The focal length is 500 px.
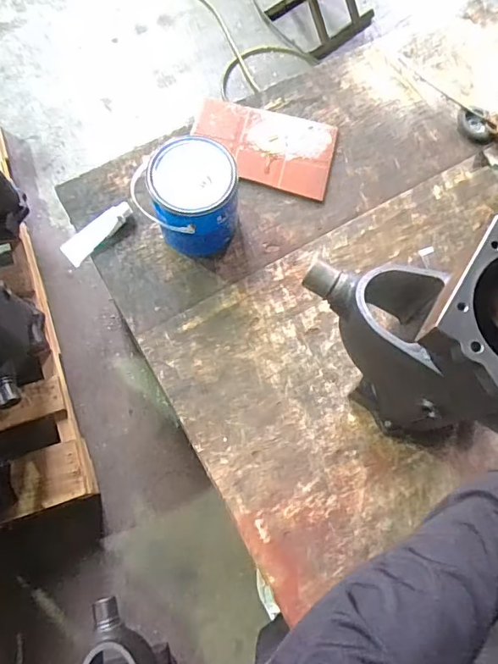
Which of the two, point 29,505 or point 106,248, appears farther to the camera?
point 29,505

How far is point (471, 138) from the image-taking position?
1.078 m

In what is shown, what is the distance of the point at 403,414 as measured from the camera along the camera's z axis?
0.836 metres

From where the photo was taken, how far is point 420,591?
0.313 metres

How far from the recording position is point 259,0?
1779mm

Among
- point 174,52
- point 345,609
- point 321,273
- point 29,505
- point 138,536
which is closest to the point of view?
point 345,609

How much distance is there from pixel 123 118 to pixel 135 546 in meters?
1.283

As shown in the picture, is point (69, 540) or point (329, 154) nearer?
point (329, 154)

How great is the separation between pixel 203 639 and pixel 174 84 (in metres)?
1.640

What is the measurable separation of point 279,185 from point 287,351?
342mm

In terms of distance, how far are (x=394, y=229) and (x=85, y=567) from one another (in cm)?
110.7

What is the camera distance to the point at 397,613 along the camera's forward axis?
301 mm

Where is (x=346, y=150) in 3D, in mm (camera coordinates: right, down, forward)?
(205, -380, 1043)

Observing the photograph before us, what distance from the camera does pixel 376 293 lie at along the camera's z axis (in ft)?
2.908

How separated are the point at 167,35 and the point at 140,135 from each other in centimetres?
39.5

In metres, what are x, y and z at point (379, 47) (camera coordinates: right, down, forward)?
(0.297, -0.647, 1.133)

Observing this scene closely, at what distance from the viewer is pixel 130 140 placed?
5.197 feet

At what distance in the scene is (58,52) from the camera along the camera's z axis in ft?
5.386

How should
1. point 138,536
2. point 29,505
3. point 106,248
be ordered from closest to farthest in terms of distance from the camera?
point 106,248
point 29,505
point 138,536

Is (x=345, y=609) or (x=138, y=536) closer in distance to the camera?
(x=345, y=609)

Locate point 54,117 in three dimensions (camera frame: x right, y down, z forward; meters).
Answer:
(-0.605, -0.668, 1.552)

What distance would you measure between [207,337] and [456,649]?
67.7 centimetres

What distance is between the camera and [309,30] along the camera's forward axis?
1763mm
